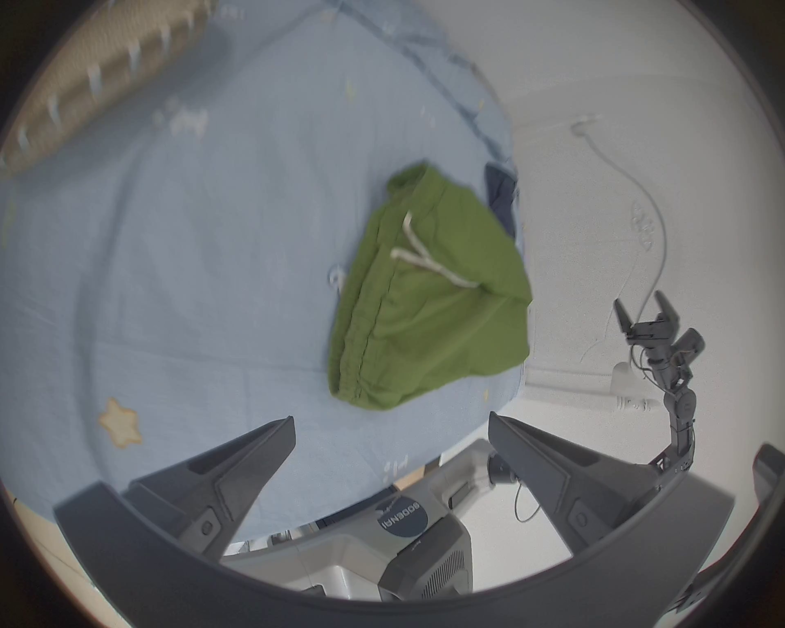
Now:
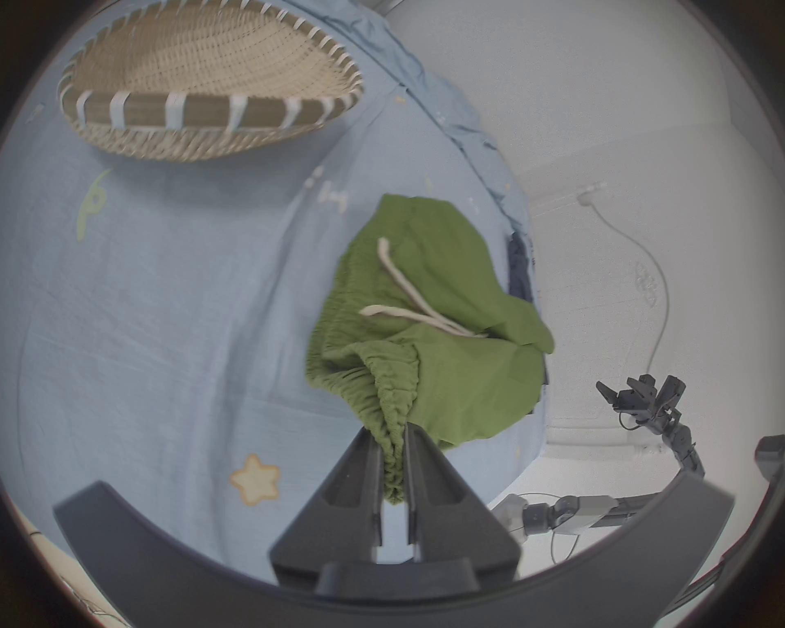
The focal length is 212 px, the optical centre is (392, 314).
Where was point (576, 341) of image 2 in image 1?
[563, 280]
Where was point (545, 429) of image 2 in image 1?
[523, 370]
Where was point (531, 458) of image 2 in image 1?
[508, 403]
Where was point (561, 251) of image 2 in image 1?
[549, 183]
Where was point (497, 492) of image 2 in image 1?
[459, 442]
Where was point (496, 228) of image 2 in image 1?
[462, 146]
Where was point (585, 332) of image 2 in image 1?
[572, 271]
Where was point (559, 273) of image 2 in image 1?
[547, 206]
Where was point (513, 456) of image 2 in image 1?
[481, 402]
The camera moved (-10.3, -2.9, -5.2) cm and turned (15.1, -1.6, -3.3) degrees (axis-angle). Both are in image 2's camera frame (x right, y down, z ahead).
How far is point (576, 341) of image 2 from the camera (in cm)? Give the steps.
In image 1: (563, 280)
Lens distortion: too large to triangulate
Depth: about 76.9 cm
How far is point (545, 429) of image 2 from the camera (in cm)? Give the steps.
In image 1: (523, 370)
Lens distortion: too large to triangulate
Depth: about 71.5 cm
